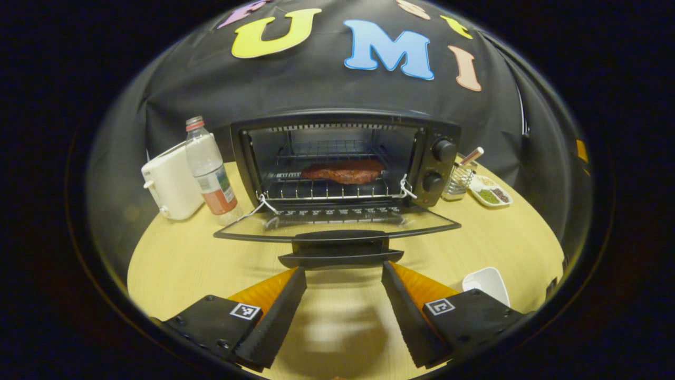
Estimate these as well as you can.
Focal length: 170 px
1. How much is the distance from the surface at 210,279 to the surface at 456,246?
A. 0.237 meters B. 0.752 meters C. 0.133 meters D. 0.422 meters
D.
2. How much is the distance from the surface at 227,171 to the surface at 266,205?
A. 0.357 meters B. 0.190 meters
A.
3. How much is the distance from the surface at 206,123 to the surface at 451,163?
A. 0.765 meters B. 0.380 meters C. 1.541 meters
A.
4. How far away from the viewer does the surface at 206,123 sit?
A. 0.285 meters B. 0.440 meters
B.
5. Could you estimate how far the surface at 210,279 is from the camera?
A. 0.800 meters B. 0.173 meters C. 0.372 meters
B.
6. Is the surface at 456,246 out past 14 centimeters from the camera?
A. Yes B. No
A.
